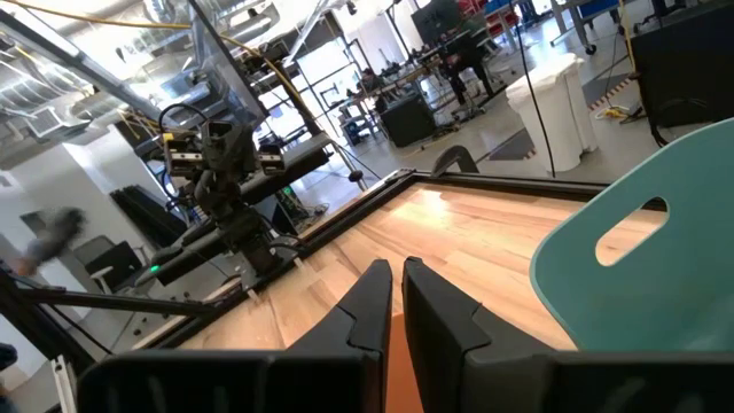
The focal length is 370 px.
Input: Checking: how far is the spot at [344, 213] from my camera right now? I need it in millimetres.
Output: 842 mm from the camera.
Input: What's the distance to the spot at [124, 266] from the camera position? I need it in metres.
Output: 4.055 m from the camera.
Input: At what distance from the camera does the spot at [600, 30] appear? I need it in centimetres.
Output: Depth: 442.1 cm.
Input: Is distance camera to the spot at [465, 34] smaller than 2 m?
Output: no
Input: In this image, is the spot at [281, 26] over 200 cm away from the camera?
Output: yes
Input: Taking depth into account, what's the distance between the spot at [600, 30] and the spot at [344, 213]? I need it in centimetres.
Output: Estimated: 506.2 cm.
